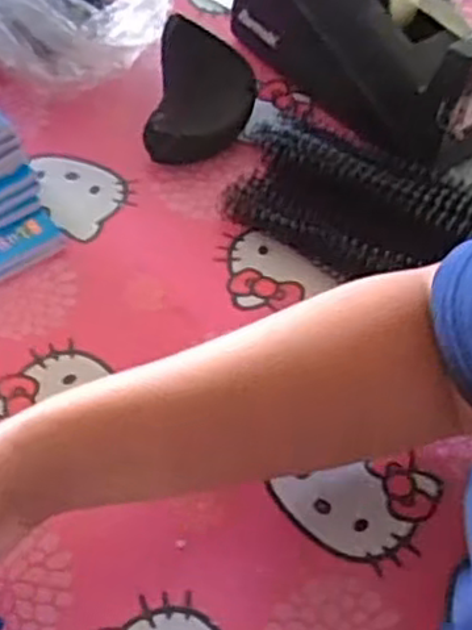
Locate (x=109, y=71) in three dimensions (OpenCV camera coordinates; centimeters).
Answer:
(-8.9, -16.9, 59.7)

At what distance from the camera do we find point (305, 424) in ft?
1.293

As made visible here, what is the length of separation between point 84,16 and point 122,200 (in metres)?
0.121

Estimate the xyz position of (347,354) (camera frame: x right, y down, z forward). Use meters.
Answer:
(0.049, 0.018, 0.389)

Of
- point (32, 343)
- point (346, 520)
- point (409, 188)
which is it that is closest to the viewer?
point (346, 520)

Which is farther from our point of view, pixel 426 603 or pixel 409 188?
pixel 409 188

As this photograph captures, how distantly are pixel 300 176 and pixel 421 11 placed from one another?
0.125 metres

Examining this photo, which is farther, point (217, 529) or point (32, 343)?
point (32, 343)

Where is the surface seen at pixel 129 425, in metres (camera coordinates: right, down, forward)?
(-0.046, 0.047, 0.360)

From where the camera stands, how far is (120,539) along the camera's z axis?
0.406 meters

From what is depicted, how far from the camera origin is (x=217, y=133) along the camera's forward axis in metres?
0.566

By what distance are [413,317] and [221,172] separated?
0.700ft

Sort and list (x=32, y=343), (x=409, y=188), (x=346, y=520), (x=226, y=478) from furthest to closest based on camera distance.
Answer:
(x=409, y=188)
(x=32, y=343)
(x=346, y=520)
(x=226, y=478)

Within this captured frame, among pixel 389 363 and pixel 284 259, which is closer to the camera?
pixel 389 363

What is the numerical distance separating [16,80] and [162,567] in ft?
1.160

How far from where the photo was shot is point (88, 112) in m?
0.606

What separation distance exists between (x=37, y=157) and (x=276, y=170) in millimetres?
161

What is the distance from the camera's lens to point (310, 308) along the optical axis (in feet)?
1.298

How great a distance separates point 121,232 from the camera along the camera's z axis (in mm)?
532

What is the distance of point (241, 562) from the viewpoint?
1.335 ft

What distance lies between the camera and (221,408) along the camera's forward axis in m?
0.376

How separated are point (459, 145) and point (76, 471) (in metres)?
0.352

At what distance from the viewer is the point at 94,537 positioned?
1.329 ft
